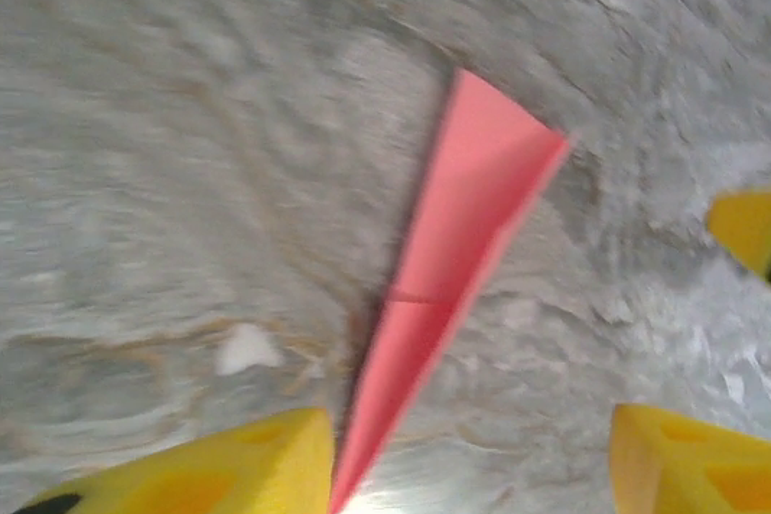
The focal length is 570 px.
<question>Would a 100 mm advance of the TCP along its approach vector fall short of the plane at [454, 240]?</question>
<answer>Yes.</answer>
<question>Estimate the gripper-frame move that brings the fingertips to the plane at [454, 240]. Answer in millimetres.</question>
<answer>Move 6 mm left, 45 mm down and 158 mm forward.</answer>
